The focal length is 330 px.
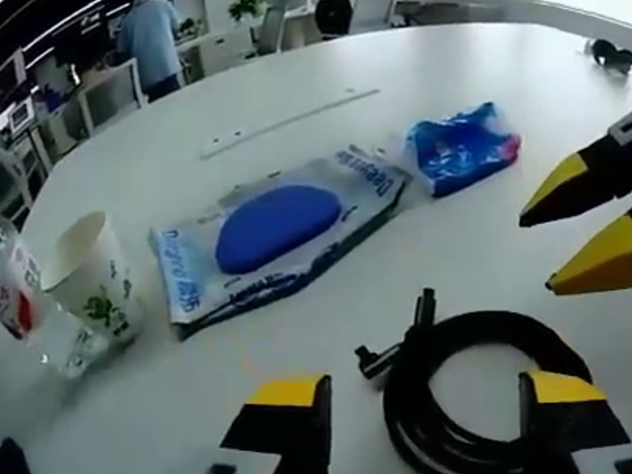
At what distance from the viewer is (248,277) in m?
0.239

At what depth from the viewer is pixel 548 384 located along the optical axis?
0.076m

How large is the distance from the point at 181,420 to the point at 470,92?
547 millimetres

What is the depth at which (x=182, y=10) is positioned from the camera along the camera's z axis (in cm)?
408.7

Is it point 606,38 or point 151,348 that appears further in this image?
point 606,38

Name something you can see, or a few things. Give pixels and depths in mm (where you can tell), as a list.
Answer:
- bottle (7, 306)
- white table (352, 73): 595 mm
- coiled black cable (474, 384)

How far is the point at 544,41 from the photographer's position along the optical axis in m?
0.821

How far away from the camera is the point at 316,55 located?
78.5 cm

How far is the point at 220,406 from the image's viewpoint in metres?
0.175

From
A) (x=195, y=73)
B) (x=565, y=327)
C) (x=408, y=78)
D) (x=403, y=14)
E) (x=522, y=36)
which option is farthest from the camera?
(x=195, y=73)

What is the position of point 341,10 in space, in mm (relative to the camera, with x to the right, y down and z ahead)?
(64, -1617, 1969)

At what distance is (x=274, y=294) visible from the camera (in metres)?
0.224

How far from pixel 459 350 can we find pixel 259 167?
0.943ft

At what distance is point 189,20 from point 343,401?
18.651 feet

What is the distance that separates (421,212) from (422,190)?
3.1cm

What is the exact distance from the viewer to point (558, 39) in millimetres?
878

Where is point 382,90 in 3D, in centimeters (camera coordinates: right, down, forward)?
(9.6, -23.8, 49.2)
